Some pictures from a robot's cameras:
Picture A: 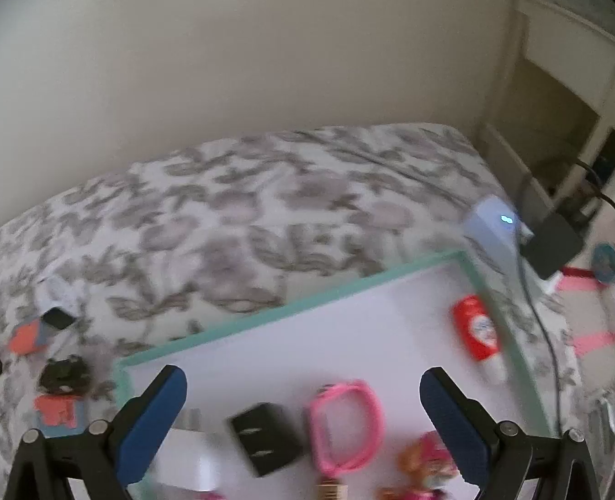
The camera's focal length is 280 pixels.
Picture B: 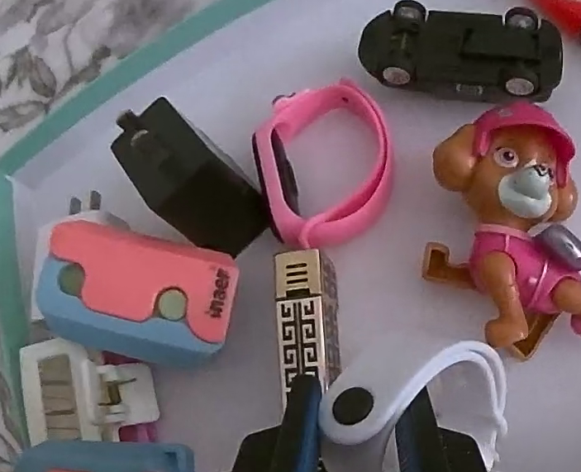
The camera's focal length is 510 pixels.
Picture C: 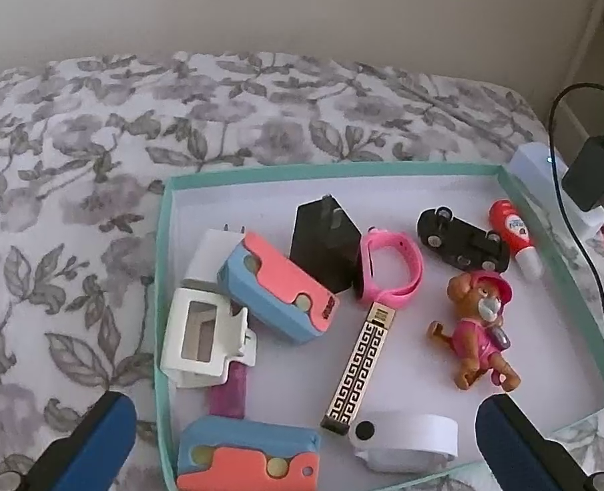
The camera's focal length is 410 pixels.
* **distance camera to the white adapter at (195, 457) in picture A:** 127 millimeters.
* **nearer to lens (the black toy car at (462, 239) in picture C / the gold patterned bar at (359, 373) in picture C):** The gold patterned bar.
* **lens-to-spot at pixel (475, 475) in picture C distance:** 198 millimeters.
